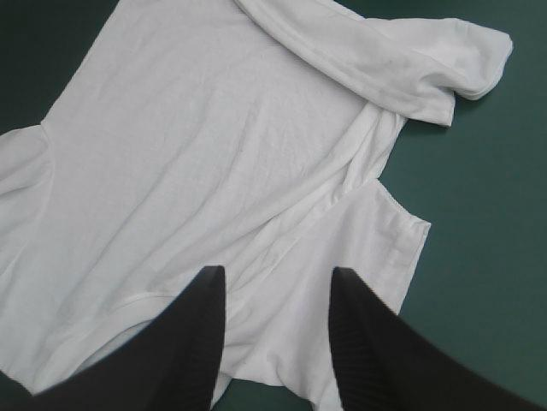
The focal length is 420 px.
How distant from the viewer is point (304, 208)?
1.235 feet

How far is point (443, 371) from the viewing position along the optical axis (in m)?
0.07

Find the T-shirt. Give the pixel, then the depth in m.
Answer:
(197, 155), 0.411 m

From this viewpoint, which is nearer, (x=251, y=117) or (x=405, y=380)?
(x=405, y=380)

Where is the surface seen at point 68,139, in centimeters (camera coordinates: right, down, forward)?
(-20.8, -4.7, 43.4)

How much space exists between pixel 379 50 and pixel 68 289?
353 millimetres

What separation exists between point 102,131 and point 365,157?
26.5 cm

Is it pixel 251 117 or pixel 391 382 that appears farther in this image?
pixel 251 117

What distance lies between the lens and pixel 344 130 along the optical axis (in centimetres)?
40.3

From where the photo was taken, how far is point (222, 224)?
0.38 metres

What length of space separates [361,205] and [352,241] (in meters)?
0.03

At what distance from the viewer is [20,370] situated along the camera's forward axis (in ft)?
1.18

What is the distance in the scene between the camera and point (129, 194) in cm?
40.3

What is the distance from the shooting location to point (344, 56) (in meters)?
0.42

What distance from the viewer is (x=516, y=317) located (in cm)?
33.2

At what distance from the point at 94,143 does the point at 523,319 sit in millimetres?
415

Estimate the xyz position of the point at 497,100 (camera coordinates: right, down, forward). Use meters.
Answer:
(0.210, -0.080, 0.399)
